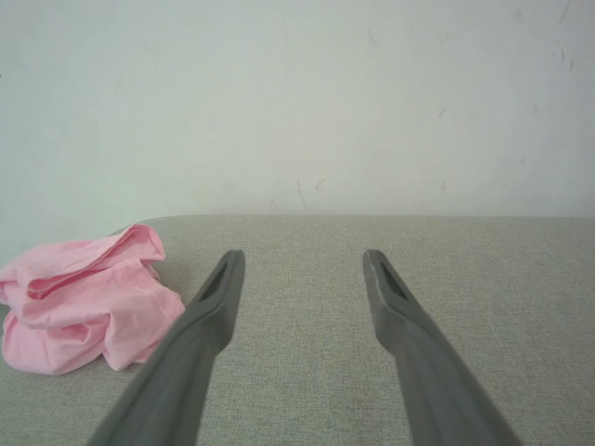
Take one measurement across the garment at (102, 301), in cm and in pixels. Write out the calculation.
Real size ≈ 14.8 cm
Edges: (4, 323), (167, 288)
Size in the image = √((167 - 4)² + (323 - 288)²) = 167 px
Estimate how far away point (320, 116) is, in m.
0.522
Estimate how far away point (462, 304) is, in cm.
28.2
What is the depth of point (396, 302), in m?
0.080
